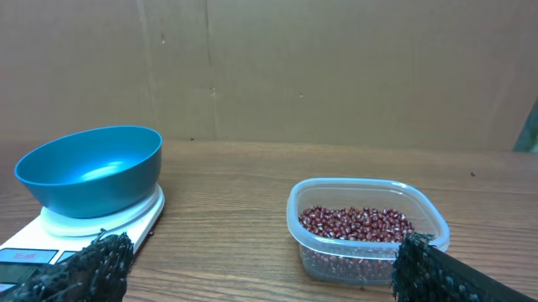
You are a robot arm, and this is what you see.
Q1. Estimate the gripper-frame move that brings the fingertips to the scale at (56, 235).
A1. left by 0.249 m, down by 0.154 m, forward by 0.175 m

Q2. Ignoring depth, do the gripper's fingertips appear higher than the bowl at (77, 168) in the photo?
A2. no

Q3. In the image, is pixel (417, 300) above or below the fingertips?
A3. below

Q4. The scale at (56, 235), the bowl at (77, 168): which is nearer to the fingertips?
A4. the scale

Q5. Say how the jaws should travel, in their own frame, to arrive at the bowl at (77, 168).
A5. left by 0.283 m, down by 0.121 m, forward by 0.281 m

